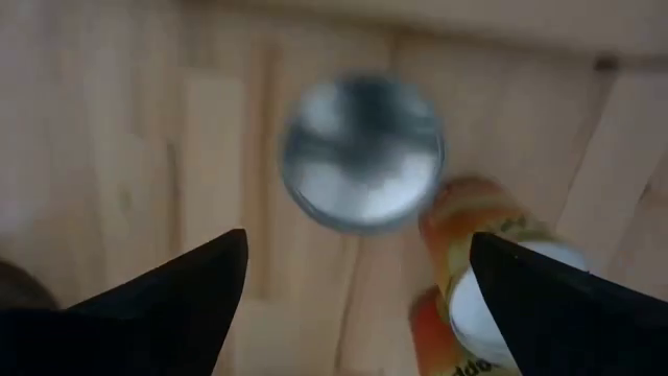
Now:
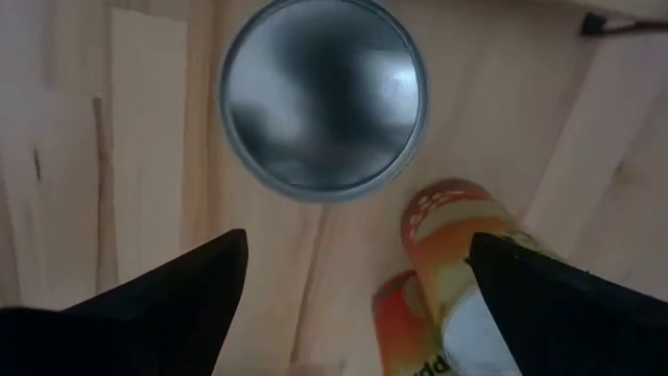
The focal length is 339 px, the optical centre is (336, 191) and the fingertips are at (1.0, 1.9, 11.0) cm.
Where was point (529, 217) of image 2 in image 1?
[559, 226]
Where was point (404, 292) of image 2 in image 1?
[436, 306]
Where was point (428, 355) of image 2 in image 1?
[459, 362]
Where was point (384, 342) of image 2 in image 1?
[420, 349]
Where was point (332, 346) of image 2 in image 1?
[371, 356]
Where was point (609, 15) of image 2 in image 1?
[618, 57]
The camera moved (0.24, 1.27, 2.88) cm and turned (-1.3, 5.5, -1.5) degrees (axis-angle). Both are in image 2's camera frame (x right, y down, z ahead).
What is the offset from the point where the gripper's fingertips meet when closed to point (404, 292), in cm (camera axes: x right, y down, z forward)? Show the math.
Same point in image 1: (436, 306)
Lens distortion: small
With the camera's turn undone = (436, 306) rotated by (1.3, -5.5, 1.5) degrees = (398, 297)
Shift in x = 398 - 404 = -6 px, too small to triangulate
Depth: about 22.2 cm
Right of the camera = (x - centre x) * depth / focal length = (404 - 336) * 22.2 / 339 = 4.5 cm
Down from the camera = (y - centre y) * depth / focal length = (292 - 191) * 22.2 / 339 = 6.6 cm
From the fingertips = (right, down, depth) - fingertips = (4.5, 6.6, 22.2) - (1.0, 1.9, 11.0) = (3.5, 4.7, 11.2) cm
Between the fingers? no
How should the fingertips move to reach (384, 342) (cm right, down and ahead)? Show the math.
Same point in image 1: (420, 349)
Lens distortion: small
With the camera's turn undone = (420, 349) rotated by (1.3, -5.5, 1.5) degrees = (382, 339)
Shift in y = 339 - 342 = -3 px, too small to triangulate
Depth: about 20.5 cm
Right of the camera = (x - centre x) * depth / focal length = (384 - 336) * 20.5 / 339 = 2.9 cm
Down from the camera = (y - centre y) * depth / focal length = (342 - 191) * 20.5 / 339 = 9.1 cm
From the fingertips = (right, down, depth) - fingertips = (2.9, 9.1, 20.5) - (1.0, 1.9, 11.0) = (1.9, 7.2, 9.5) cm
Between the fingers? no
